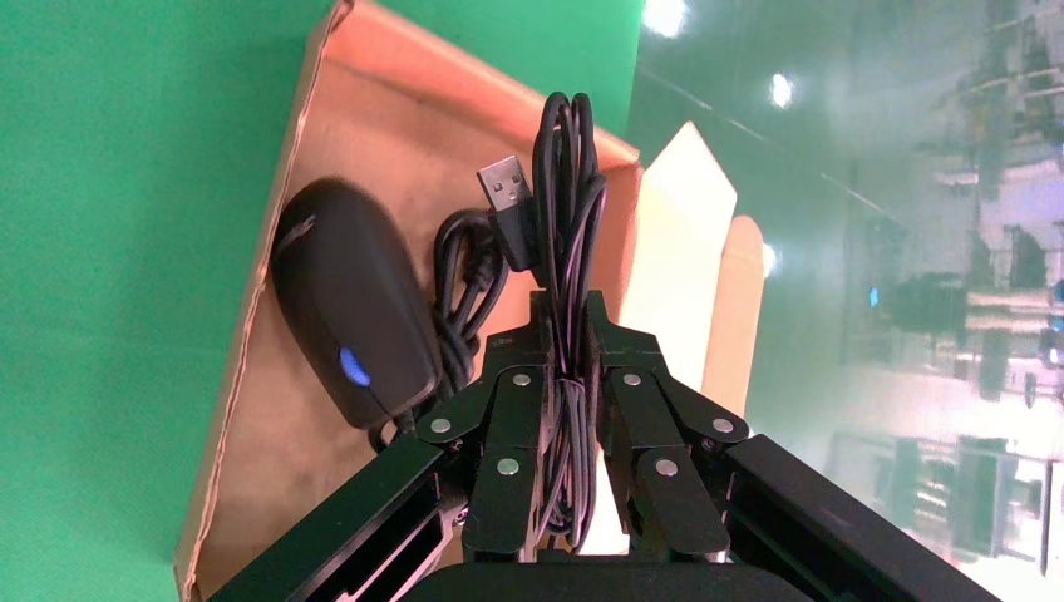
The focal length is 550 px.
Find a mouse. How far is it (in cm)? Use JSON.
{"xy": [353, 301], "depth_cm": 21.5}
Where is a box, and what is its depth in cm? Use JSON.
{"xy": [412, 116], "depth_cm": 26.9}
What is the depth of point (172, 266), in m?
0.21
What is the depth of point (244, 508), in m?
0.23
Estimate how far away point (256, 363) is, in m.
0.23
